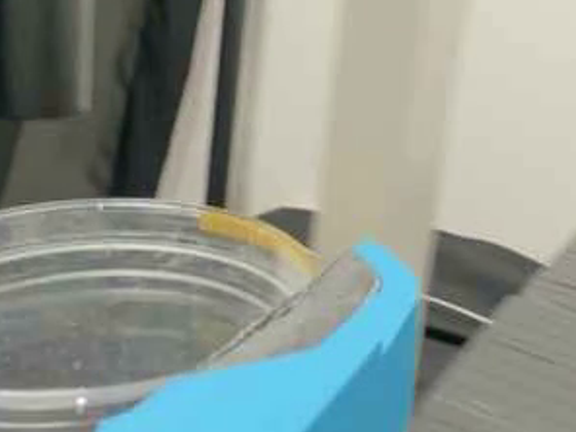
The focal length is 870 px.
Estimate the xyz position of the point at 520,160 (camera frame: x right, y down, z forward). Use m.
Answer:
(0.250, -0.060, 0.927)

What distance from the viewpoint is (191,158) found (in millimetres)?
1072

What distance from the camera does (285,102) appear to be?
3.330ft

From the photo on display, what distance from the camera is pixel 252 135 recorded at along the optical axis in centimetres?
104.6

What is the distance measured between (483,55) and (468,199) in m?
0.16

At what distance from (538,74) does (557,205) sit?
0.14 metres

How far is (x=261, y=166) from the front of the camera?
105.1 centimetres

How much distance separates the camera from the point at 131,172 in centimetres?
109.5

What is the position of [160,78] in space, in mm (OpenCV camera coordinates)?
(-150, -162, 1045)

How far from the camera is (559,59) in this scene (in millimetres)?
886

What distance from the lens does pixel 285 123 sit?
1.02 m

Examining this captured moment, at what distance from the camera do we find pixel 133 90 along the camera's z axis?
3.450 ft
